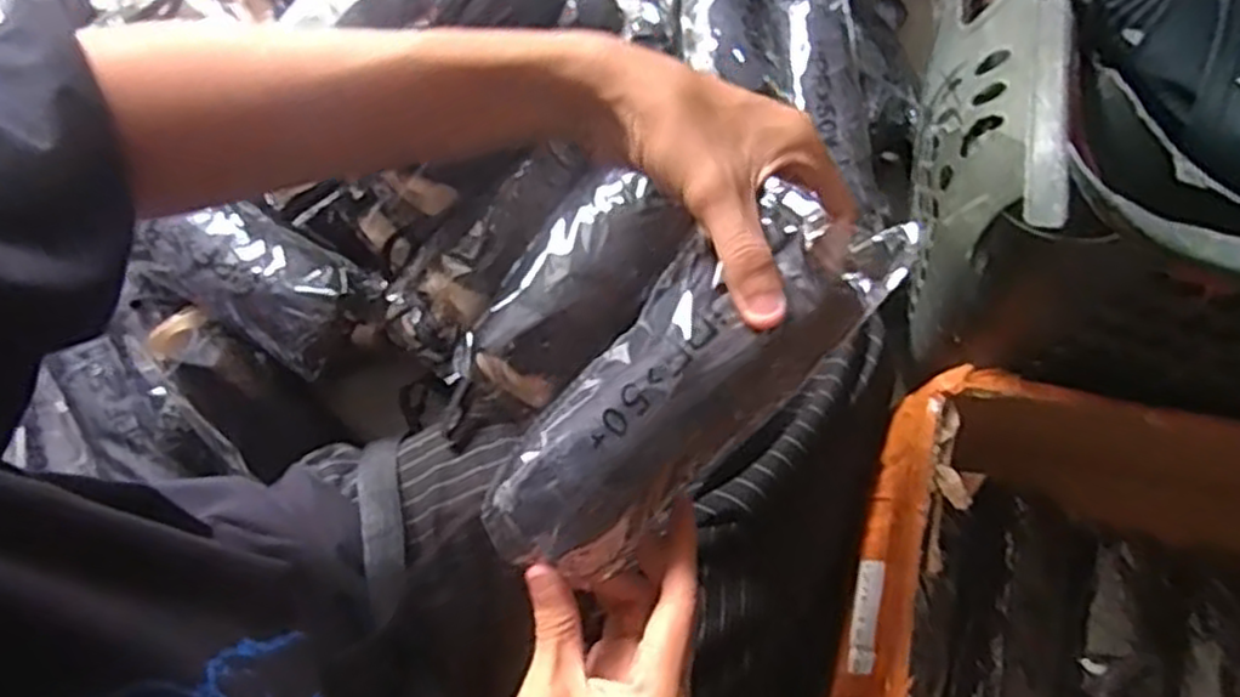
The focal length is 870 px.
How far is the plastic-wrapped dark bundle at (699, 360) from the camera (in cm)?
35.6
